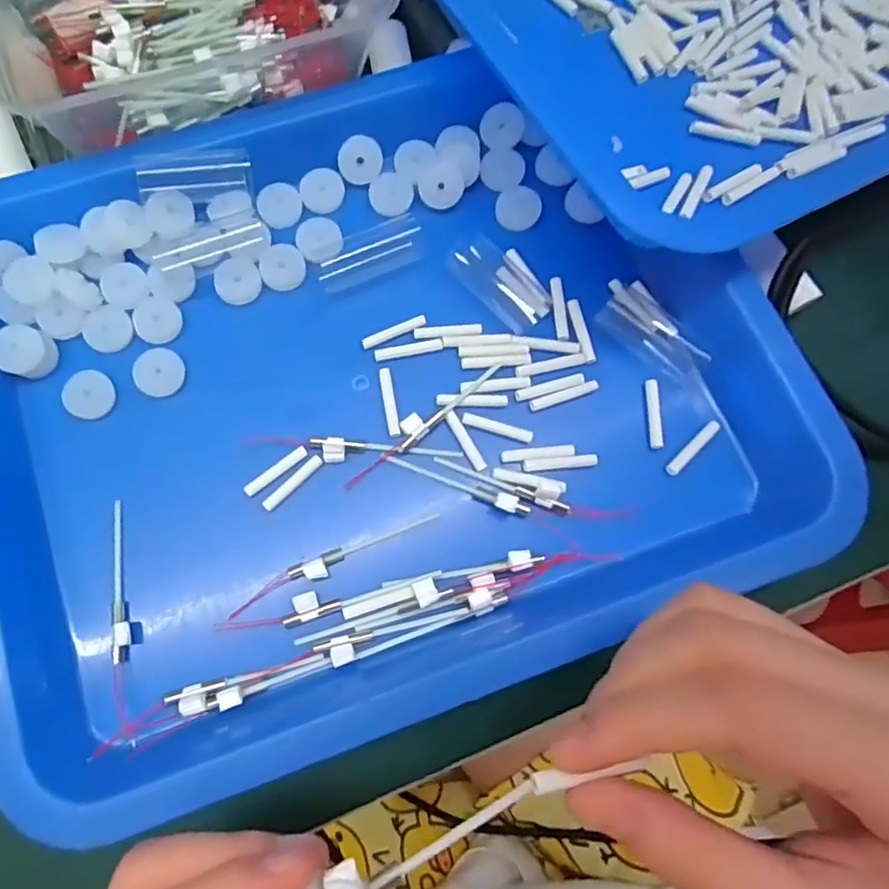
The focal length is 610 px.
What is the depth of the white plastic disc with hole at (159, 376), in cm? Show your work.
Opposite edges: (131, 372), (186, 372)
True size ≈ 2.4 cm
Size in the image = 186 − 131 = 55 px
Depth = focal length × true size / size in the image = 610 × 2.4 / 55 = 26.6 cm
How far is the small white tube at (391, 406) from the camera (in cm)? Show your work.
Opposite edges: (383, 367), (395, 437)
True size ≈ 3.0 cm
Size in the image = √((395 − 383)² + (437 − 367)²) = 71 px
Depth = focal length × true size / size in the image = 610 × 3.0 / 71 = 25.8 cm
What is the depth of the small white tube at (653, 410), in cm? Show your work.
Opposite edges: (650, 379), (657, 450)
True size ≈ 3.1 cm
Size in the image = √((657 − 650)² + (450 − 379)²) = 71 px
Depth = focal length × true size / size in the image = 610 × 3.1 / 71 = 26.6 cm
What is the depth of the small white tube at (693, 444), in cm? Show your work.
Opposite edges: (718, 422), (667, 475)
True size ≈ 3.1 cm
Size in the image = √((718 − 667)² + (475 − 422)²) = 74 px
Depth = focal length × true size / size in the image = 610 × 3.1 / 74 = 25.6 cm
